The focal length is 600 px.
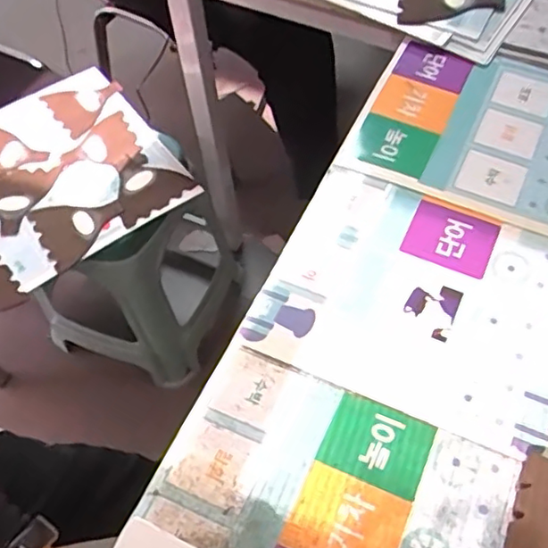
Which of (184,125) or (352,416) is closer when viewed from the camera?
(352,416)

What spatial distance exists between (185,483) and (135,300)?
694 mm

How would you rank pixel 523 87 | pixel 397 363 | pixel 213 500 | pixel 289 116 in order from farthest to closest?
pixel 289 116 → pixel 523 87 → pixel 397 363 → pixel 213 500

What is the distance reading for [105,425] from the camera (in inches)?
53.54

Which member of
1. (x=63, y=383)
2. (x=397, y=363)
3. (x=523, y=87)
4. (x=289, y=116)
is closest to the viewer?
(x=397, y=363)

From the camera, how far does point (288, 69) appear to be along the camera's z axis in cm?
156.6

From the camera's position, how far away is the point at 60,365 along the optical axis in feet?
4.540

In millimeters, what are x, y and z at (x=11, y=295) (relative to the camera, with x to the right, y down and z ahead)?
(-404, 35, 959)

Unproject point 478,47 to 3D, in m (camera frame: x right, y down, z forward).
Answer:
(0.257, -0.283, 0.758)

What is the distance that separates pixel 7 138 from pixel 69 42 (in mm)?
784

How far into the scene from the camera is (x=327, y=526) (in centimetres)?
45.7

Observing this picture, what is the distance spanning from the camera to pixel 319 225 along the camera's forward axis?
0.623 m

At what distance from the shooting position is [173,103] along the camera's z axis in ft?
4.930

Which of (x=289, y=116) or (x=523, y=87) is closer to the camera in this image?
(x=523, y=87)

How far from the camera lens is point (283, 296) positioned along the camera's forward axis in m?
0.578

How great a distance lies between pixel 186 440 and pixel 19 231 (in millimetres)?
665

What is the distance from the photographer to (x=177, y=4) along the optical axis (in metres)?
1.013

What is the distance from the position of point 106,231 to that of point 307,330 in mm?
578

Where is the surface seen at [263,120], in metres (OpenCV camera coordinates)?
(-0.032, -0.511, 2.059)

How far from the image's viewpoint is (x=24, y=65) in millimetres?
1321

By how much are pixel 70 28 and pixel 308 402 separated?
157.7cm

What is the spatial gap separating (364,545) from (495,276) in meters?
0.280

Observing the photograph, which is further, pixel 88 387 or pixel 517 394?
pixel 88 387
